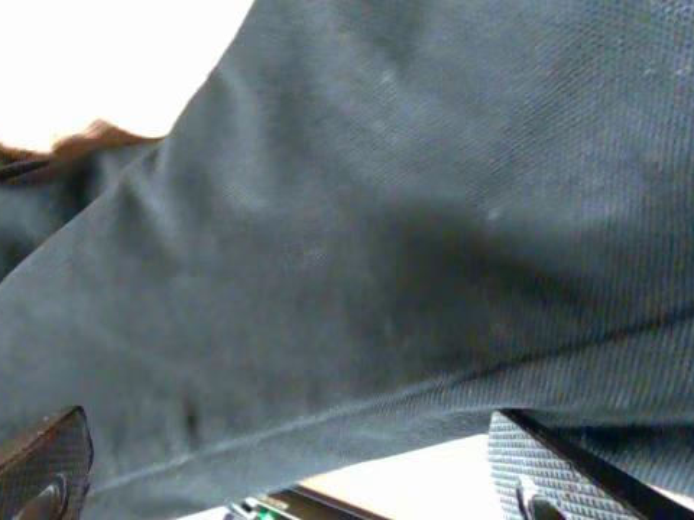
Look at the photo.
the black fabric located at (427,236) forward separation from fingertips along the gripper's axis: 0.9 inches.
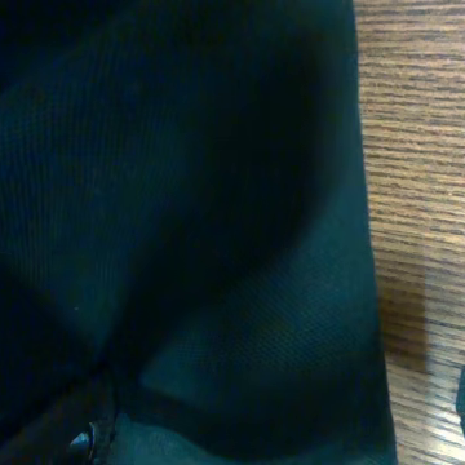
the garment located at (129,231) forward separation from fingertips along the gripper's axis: 0.4 inches.
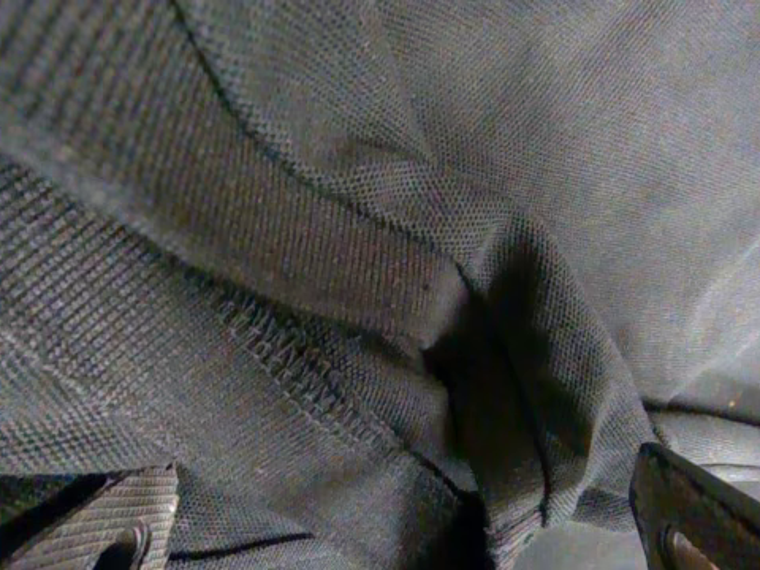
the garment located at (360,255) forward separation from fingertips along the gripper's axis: 0.7 inches.
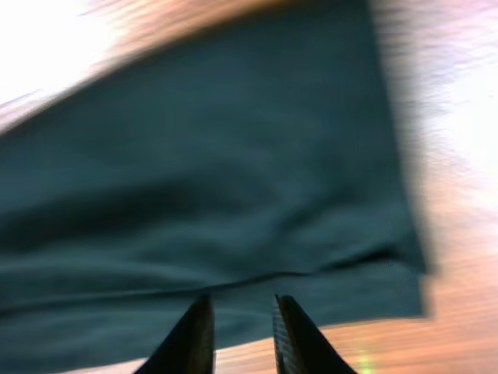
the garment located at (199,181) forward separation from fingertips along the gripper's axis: 2.4 inches.
